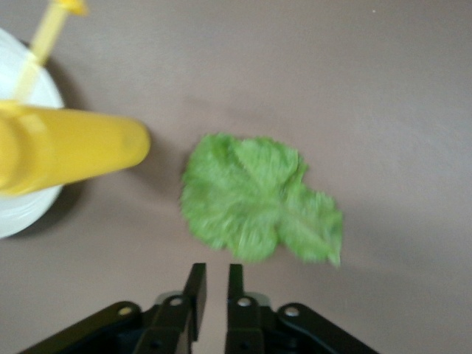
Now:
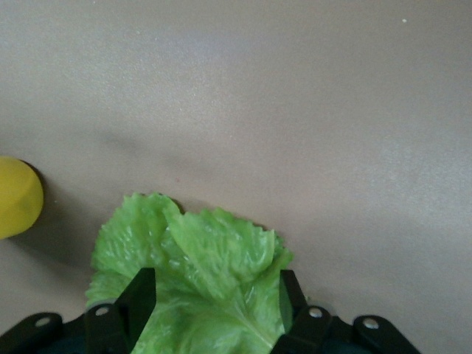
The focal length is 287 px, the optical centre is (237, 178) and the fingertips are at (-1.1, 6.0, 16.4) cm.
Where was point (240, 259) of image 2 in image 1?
[278, 166]
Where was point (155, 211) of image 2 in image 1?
[225, 141]
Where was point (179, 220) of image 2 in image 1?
[241, 145]
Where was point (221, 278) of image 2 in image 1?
[267, 179]
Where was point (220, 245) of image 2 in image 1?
[267, 156]
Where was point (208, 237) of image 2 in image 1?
[260, 152]
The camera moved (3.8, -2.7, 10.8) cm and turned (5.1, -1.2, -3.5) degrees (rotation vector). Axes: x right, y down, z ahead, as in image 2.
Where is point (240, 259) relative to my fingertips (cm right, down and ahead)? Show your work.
Same point in image 1: (278, 166)
Lens distortion: small
Without the rotation = (278, 166) rotated by (-5.1, 1.2, 3.5) degrees = (284, 194)
Parallax in y = 194 − 259 = -65 px
Pixels from centre = 194 − 178 = 16 px
Depth = (focal length × move down − pixels from centre × move ahead) / parallax = (287 × (-2.7) − 16 × 10.8) / (-65) = (-774.9 − 172.8) / (-65) = -947.7 / (-65) = 14.6 cm
Right of the camera = (x − centre x) × depth / focal length = (240 − 237) × 14.6 / 287 = 0.2 cm
Down from the camera = (y − centre y) × depth / focal length = (259 − 178) × 14.6 / 287 = 4.1 cm
Offset = (right, down, depth) − fingertips = (0.2, 4.1, 14.6) − (-1.1, 6.0, 16.4) = (1.3, -1.9, -1.8) cm
Between the fingers? no
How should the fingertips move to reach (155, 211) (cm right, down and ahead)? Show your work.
Same point in image 1: (225, 141)
Lens distortion: small
Without the rotation = (225, 141) rotated by (-5.1, 1.2, 3.5) degrees = (233, 166)
Parallax in x = 233 − 155 = 78 px
Pixels from centre = 233 − 237 = -4 px
Depth = (focal length × move right − pixels from centre × move ahead) / parallax = (287 × 3.8 − (-4) × 10.8) / 78 = (1090.6 − (-43.2)) / 78 = 1133.8 / 78 = 14.5 cm
Right of the camera = (x − centre x) × depth / focal length = (155 − 237) × 14.5 / 287 = -4.1 cm
Down from the camera = (y − centre y) × depth / focal length = (211 − 178) × 14.5 / 287 = 1.7 cm
Offset = (right, down, depth) − fingertips = (-4.1, 1.7, 14.5) − (-1.1, 6.0, 16.4) = (-3.0, -4.3, -1.9) cm
Between the fingers? no
